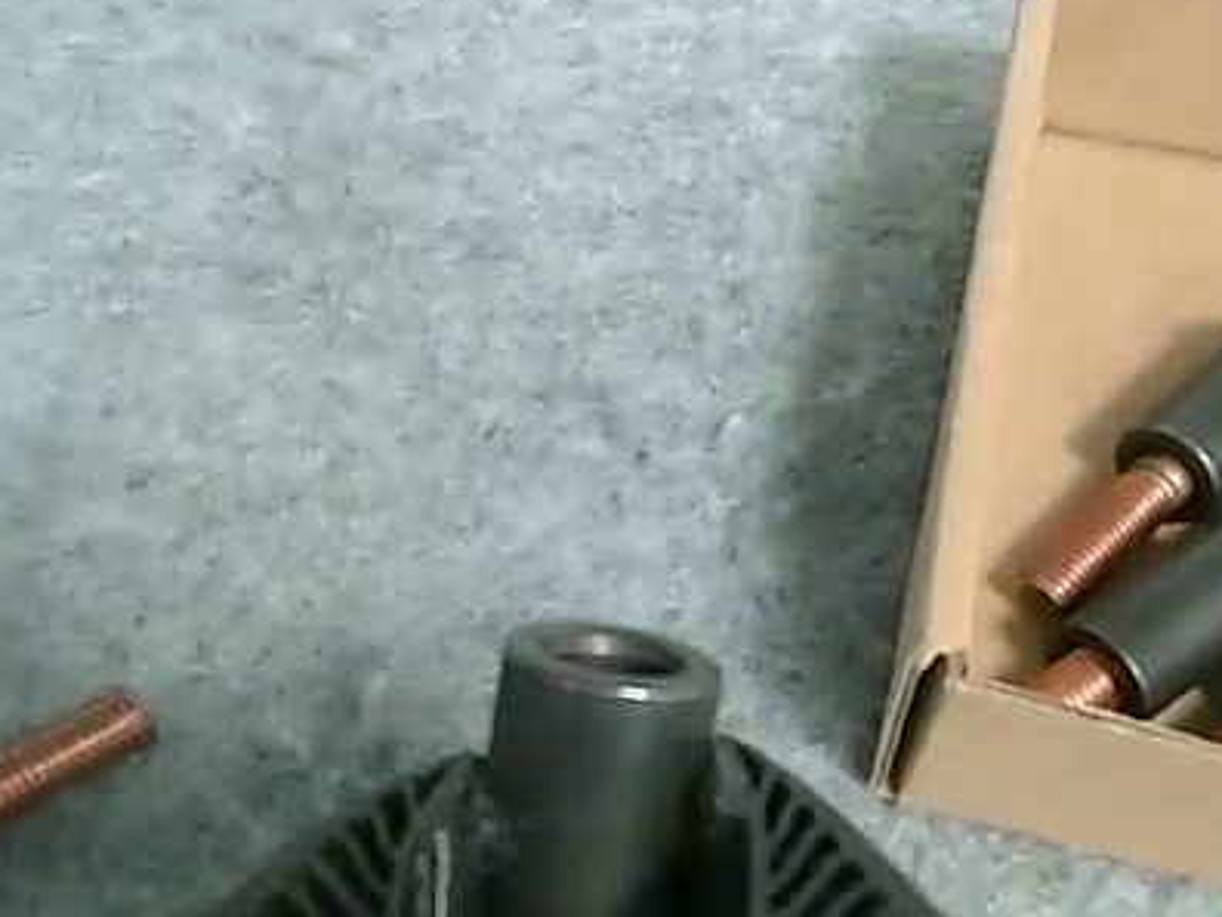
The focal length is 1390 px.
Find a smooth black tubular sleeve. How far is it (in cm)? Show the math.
Position in the image: (600, 754)
Endpoints: (461, 832), (676, 874)
Apparent size = √((676 - 461)² + (874 - 832)²) = 219 px
Actual size ≈ 1.9 cm
Distance = focal length · actual size / apparent size = 1390 · 1.9 / 219 = 12.1 cm
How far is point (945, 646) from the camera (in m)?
0.16
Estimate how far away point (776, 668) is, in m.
0.20
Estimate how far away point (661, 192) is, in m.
0.26
